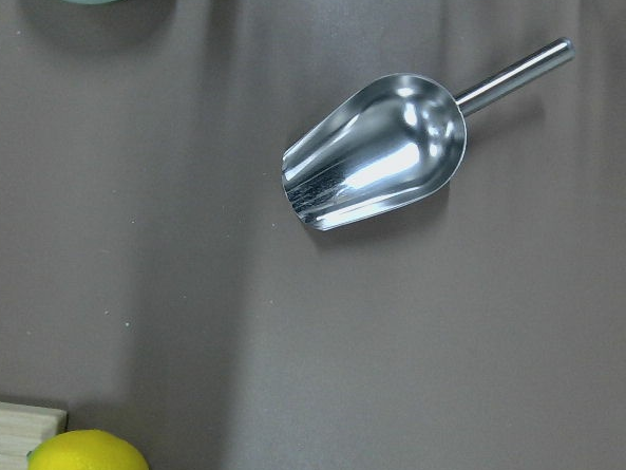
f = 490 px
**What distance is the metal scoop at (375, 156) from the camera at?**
Roughly 0.382 m.

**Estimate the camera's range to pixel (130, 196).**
Roughly 0.407 m.

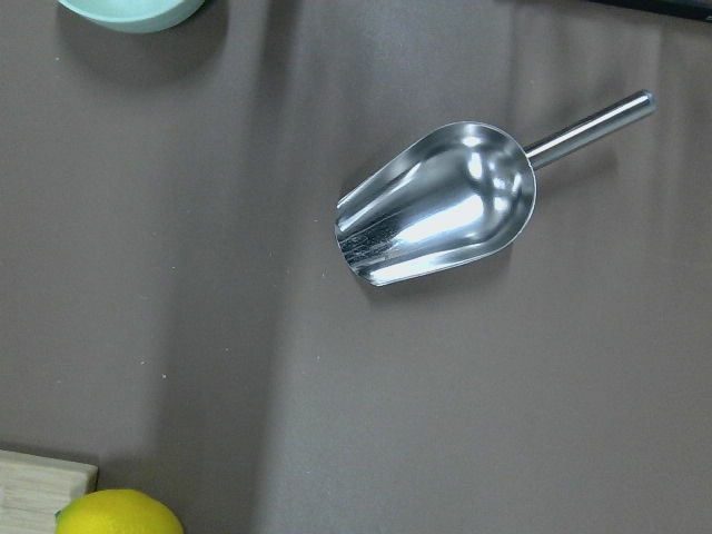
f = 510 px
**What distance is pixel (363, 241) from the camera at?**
Roughly 0.385 m.

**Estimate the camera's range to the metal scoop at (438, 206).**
Roughly 0.376 m.

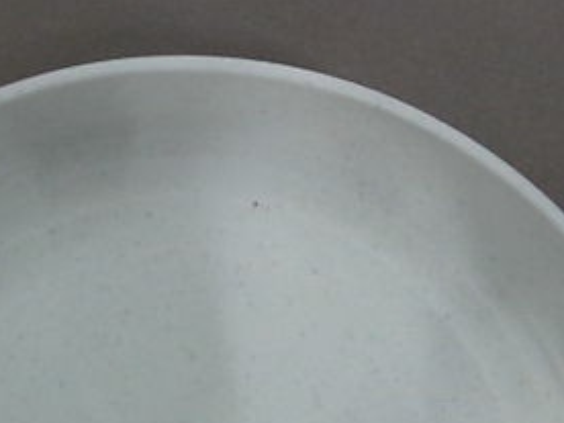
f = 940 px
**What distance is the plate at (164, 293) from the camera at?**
Roughly 0.199 m.

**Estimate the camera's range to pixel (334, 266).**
Roughly 0.203 m.

